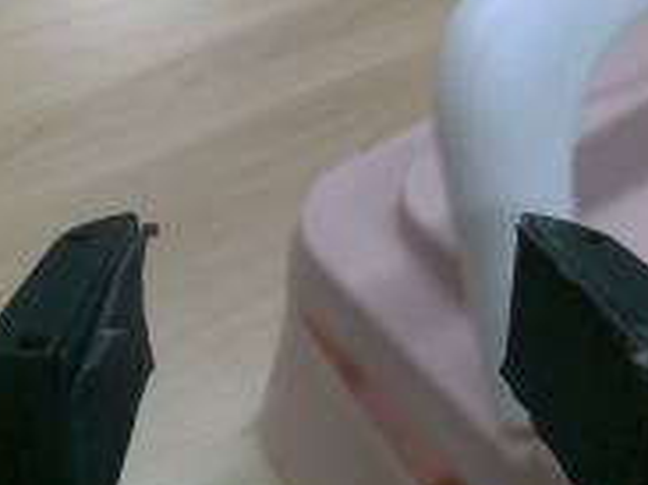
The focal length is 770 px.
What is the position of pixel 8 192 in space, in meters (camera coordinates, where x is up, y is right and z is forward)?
(0.022, -0.141, 0.332)

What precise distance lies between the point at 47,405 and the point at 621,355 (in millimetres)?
56

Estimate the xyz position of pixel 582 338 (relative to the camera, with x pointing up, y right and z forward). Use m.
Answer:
(-0.010, 0.028, 0.086)

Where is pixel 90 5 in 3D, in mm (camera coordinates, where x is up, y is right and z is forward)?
(125, -124, 393)

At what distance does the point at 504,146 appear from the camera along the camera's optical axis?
0.423 feet

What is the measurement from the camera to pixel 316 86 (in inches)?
15.48

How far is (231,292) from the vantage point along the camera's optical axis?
329 millimetres

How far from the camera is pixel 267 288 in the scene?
1.093 feet

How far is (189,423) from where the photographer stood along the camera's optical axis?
0.980 feet

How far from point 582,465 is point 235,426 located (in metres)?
0.23

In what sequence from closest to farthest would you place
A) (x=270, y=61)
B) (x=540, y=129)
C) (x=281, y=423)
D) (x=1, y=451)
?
(x=1, y=451) < (x=540, y=129) < (x=281, y=423) < (x=270, y=61)

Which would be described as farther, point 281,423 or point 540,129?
point 281,423

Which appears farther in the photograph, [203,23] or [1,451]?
[203,23]

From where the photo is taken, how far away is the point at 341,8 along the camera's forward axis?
423 millimetres

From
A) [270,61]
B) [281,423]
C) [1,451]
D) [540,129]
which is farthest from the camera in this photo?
[270,61]

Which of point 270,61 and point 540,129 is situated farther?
point 270,61

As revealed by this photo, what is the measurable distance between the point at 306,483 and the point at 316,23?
24.6 cm

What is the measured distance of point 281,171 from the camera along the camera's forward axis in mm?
364

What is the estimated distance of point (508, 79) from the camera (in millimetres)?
125

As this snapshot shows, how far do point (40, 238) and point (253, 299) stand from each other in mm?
96

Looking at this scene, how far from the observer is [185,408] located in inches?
11.87

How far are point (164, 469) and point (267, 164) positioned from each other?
0.15 meters

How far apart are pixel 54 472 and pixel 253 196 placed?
11.22 inches
